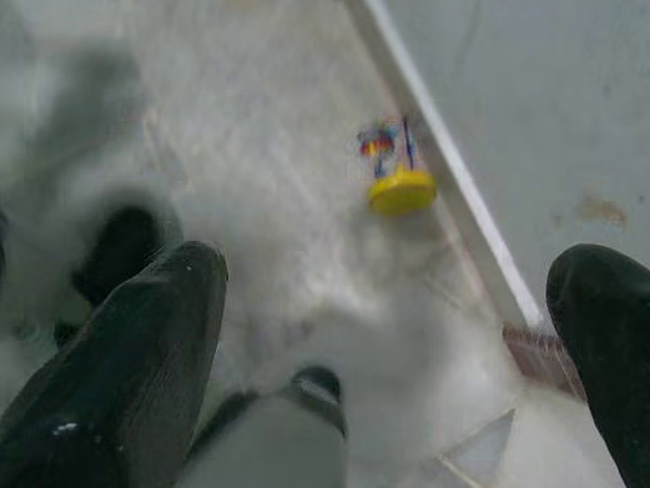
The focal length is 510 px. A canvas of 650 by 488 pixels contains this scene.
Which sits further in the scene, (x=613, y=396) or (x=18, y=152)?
(x=18, y=152)

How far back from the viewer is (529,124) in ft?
1.325

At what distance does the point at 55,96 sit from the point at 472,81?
0.547 meters

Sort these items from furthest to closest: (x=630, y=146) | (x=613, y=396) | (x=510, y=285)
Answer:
(x=510, y=285), (x=630, y=146), (x=613, y=396)

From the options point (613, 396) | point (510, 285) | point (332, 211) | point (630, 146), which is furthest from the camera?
point (332, 211)

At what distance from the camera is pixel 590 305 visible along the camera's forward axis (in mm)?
86

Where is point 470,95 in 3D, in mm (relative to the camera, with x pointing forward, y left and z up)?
(477, -138, 141)

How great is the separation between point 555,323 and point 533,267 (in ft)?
1.507

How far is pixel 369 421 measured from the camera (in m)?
0.645

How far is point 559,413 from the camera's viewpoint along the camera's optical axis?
640mm

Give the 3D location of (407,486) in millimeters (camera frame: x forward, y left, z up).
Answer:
(639, -103, -303)

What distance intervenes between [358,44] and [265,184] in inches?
9.00

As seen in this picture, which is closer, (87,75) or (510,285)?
(510,285)

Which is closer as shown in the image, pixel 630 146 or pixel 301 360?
pixel 630 146

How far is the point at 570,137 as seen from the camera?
0.361 metres

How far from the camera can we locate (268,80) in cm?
68.5

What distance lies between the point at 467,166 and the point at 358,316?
23.1 centimetres

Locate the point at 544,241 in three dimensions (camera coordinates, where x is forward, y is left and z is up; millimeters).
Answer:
(473, -206, 2)

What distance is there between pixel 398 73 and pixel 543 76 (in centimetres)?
27.5

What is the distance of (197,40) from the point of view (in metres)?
0.692

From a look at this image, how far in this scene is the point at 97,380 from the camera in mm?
61

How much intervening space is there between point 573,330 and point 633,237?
30.5 cm

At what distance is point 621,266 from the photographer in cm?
8.5
